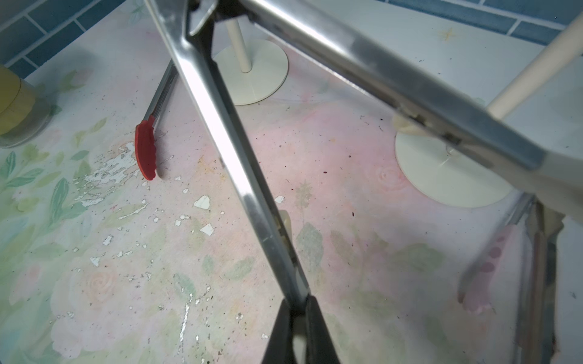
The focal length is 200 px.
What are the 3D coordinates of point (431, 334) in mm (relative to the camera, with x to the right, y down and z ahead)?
(133, 131, 197)

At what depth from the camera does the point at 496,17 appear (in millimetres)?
345

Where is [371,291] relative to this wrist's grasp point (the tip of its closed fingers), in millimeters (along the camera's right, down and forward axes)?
(80, 50, 120)

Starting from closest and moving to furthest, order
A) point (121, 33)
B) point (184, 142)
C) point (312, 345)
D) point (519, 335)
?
point (312, 345) → point (519, 335) → point (184, 142) → point (121, 33)

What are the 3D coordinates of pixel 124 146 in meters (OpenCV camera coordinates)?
(-0.265, -0.062, 0.318)

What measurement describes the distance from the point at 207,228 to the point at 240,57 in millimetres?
248

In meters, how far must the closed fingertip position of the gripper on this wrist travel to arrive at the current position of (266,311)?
0.144

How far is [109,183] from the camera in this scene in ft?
0.968

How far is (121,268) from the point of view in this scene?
0.814ft

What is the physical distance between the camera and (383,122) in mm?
290

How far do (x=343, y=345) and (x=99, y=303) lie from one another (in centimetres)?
27.6

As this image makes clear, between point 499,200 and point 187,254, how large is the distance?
1.214 feet

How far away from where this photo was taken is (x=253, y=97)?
0.323 metres

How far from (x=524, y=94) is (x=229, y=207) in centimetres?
30.4

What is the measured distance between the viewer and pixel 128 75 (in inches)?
14.91

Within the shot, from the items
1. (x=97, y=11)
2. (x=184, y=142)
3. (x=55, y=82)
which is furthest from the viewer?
(x=97, y=11)

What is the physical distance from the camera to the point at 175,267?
24.2 cm

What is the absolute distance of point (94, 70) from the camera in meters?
0.393

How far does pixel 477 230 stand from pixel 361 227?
12.5cm

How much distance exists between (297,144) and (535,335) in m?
0.301

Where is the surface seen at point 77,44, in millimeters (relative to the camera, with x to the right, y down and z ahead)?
(-454, -282, 428)

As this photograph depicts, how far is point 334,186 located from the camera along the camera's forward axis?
26.2 centimetres

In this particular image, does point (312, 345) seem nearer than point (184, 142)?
Yes

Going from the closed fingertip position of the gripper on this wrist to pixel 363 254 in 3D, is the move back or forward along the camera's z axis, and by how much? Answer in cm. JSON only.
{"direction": "forward", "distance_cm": 13.4}

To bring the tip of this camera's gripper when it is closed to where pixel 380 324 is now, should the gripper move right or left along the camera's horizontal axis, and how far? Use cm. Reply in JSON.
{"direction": "right", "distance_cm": 8.5}

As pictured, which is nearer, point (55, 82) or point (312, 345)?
point (312, 345)

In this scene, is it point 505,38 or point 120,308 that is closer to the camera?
point 120,308
